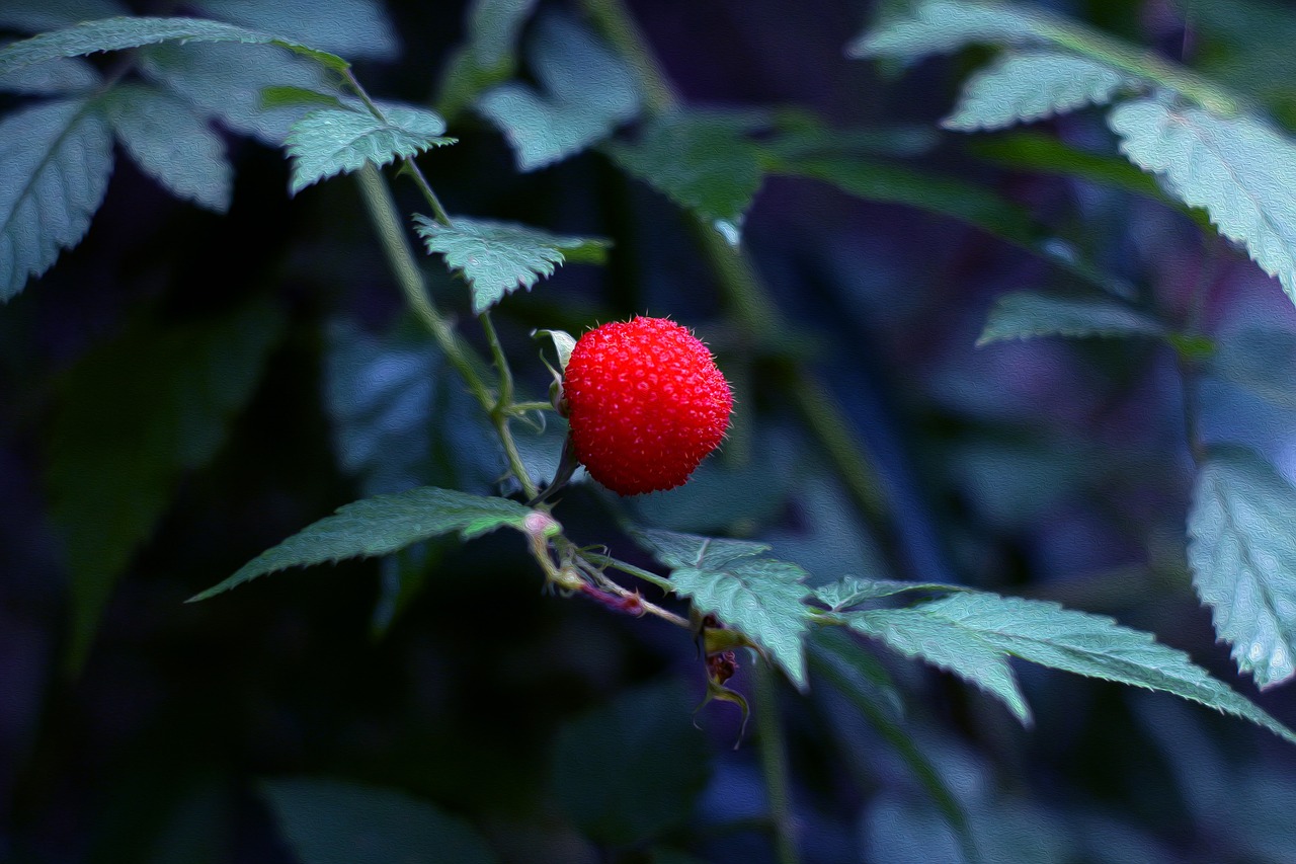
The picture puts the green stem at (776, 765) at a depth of 190 millimetres.
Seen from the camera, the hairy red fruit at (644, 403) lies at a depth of 127 millimetres.
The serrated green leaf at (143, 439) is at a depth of 184 millimetres.
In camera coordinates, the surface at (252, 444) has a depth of 230 millimetres.
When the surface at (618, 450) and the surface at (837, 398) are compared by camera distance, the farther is the surface at (837, 398).
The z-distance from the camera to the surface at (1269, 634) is 139 millimetres.
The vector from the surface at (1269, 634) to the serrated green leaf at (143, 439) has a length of 146 millimetres.
